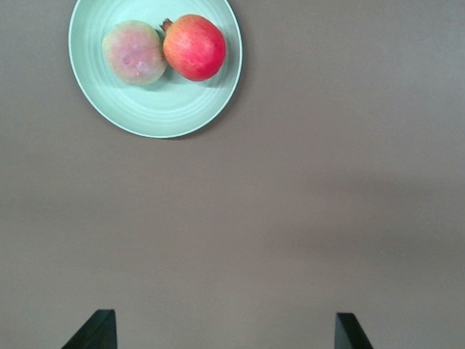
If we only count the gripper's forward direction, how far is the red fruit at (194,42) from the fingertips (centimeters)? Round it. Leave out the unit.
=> 30
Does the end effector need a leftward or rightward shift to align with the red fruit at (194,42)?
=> left
